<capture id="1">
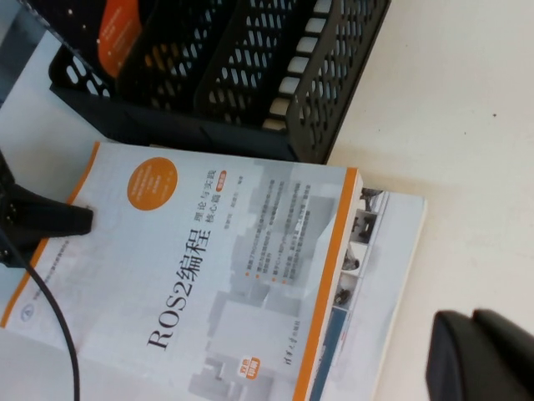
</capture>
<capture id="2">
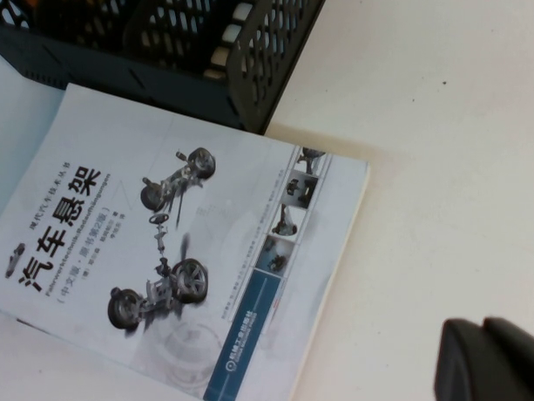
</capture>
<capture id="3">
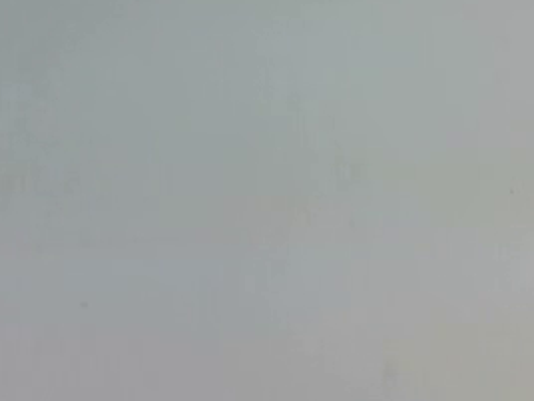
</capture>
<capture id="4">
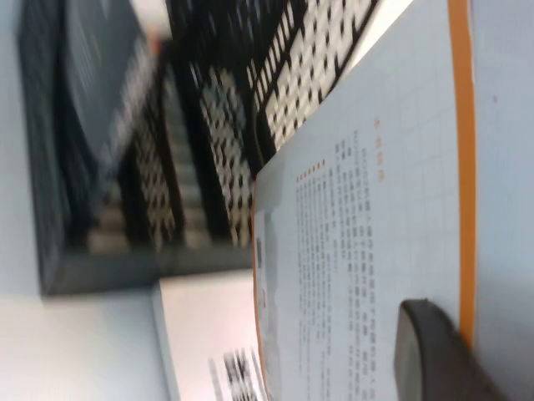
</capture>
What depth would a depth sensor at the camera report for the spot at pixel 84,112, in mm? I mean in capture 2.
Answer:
466 mm.
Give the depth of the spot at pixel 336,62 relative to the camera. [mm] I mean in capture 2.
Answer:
458 mm.
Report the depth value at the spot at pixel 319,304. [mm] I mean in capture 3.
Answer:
407 mm.
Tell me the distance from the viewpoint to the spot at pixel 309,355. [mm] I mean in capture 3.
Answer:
395 mm.
